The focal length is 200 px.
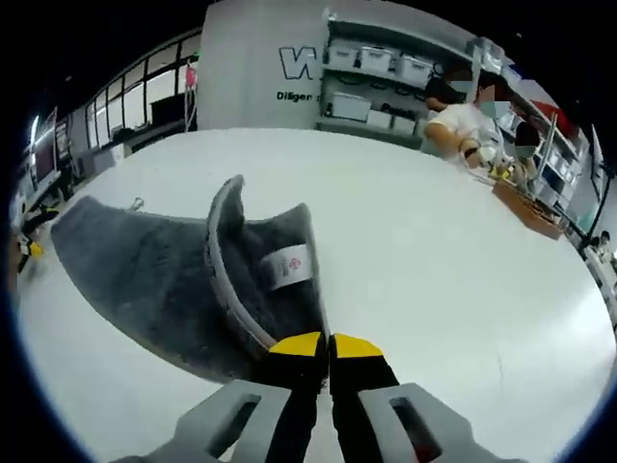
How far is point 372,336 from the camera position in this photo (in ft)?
0.498

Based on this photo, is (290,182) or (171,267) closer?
(171,267)

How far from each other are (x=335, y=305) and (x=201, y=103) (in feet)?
9.958

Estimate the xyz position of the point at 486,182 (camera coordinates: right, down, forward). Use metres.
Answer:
(0.735, -0.254, 0.652)

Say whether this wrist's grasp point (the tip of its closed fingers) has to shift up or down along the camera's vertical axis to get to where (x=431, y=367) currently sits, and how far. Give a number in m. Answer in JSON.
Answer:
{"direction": "down", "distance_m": 0.051}

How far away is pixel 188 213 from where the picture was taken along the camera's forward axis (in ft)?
0.843

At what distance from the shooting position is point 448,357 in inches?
5.24

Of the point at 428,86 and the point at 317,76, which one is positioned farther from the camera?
the point at 317,76

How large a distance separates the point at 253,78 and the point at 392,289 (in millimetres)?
2834

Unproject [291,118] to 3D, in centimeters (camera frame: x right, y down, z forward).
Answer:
(-36.1, -155.5, 224.7)

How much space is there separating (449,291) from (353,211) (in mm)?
177

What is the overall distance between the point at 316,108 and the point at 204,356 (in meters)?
2.656

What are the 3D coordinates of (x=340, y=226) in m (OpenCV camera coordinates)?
(0.027, -0.019, 0.268)

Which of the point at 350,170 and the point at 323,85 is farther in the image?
the point at 323,85

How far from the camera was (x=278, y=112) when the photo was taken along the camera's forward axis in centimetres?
220.0

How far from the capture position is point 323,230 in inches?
10.09

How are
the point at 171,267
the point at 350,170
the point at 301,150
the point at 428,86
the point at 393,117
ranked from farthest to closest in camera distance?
the point at 393,117, the point at 428,86, the point at 301,150, the point at 350,170, the point at 171,267

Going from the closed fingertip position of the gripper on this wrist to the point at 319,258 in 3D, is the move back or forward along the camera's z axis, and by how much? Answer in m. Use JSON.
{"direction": "forward", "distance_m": 0.088}

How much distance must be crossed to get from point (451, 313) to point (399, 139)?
7.340 ft

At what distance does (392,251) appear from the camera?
0.782ft

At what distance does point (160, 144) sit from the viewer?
26.52 inches

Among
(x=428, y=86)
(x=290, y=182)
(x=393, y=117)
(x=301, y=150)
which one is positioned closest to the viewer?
(x=290, y=182)

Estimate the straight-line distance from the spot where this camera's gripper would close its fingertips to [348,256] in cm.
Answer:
10.6

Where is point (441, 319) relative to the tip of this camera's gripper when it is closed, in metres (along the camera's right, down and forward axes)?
(0.108, 0.023, 0.038)

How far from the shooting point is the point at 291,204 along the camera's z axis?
0.980 ft

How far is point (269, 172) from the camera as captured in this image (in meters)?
0.391

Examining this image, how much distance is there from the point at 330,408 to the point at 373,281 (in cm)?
12.9
